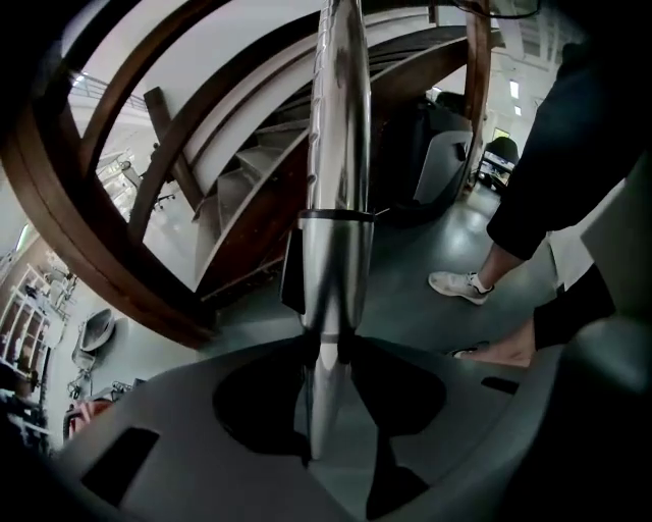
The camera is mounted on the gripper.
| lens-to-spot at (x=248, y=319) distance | 61cm |
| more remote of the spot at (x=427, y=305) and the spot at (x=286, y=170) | the spot at (x=427, y=305) |
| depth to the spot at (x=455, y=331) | 48cm |
